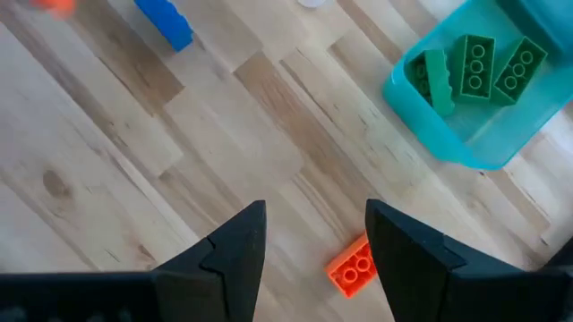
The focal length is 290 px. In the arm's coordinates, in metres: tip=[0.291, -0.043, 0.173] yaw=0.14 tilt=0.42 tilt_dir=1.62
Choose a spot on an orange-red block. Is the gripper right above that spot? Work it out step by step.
Orange-red block: pixel (351, 271)
Where the gripper would land: (295, 190)
Offset right in the image ~ 0.053 m
Offset up in the image ~ -0.076 m
Image right, in the arm's axes = (cos(yaw), sin(yaw)) = (cos(0.14), sin(0.14)) = (0.990, 0.140)
Image up, in the arm's axes = (-sin(yaw), cos(yaw)) = (-0.140, 0.990)
Move = offset right * image right + offset up * image up = 0.053 * (0.990, 0.140) + (-0.076) * (-0.140, 0.990) = (0.063, -0.068) m
New position = tip + move = (0.291, -0.043) + (0.063, -0.068) = (0.354, -0.111) m
Length of the move = sqrt(0.063**2 + (-0.068)**2) = 0.093 m
Lined up (within 0.02 m)? 0.093 >= 0.02, so no
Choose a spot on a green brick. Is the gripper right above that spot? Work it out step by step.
Green brick: pixel (426, 68)
Where the gripper would land: (295, 190)
Offset right in the image ~ 0.124 m
Offset up in the image ~ 0.118 m
Image right, in the arm's axes = (cos(yaw), sin(yaw)) = (cos(0.14), sin(0.14)) = (0.990, 0.140)
Image up, in the arm's axes = (-sin(yaw), cos(yaw)) = (-0.140, 0.990)
Move = offset right * image right + offset up * image up = 0.124 * (0.990, 0.140) + 0.118 * (-0.140, 0.990) = (0.106, 0.134) m
New position = tip + move = (0.291, -0.043) + (0.106, 0.134) = (0.397, 0.091) m
Length of the move = sqrt(0.106**2 + 0.134**2) = 0.171 m
Lined up (within 0.02 m)? 0.171 >= 0.02, so no
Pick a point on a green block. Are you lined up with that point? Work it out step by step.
Green block: pixel (520, 62)
Where the gripper would land: (295, 190)
Offset right in the image ~ 0.231 m
Offset up in the image ~ 0.132 m
Image right, in the arm's axes = (cos(yaw), sin(yaw)) = (cos(0.14), sin(0.14)) = (0.990, 0.140)
Image up, in the arm's axes = (-sin(yaw), cos(yaw)) = (-0.140, 0.990)
Move = offset right * image right + offset up * image up = 0.231 * (0.990, 0.140) + 0.132 * (-0.140, 0.990) = (0.210, 0.163) m
New position = tip + move = (0.291, -0.043) + (0.210, 0.163) = (0.501, 0.120) m
Length of the move = sqrt(0.210**2 + 0.163**2) = 0.266 m
Lined up (within 0.02 m)? 0.266 >= 0.02, so no
